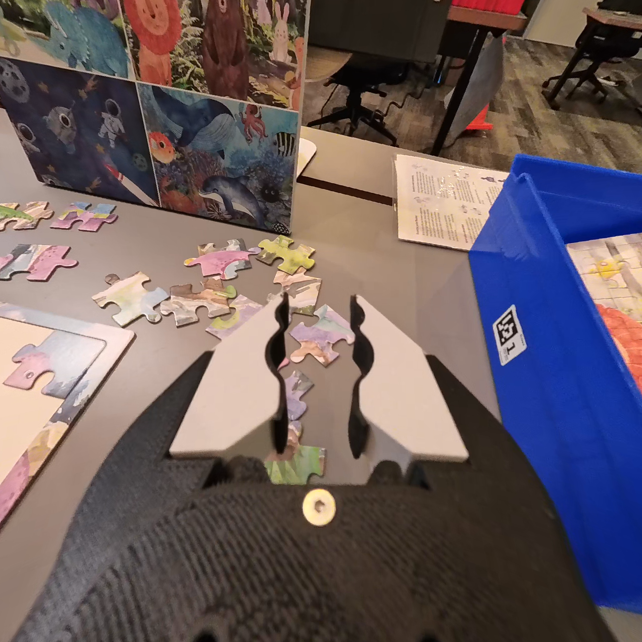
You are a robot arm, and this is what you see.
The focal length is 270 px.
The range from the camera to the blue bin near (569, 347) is 0.149 m.
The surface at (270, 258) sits 0.279 m from the camera.
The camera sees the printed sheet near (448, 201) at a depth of 0.372 m.
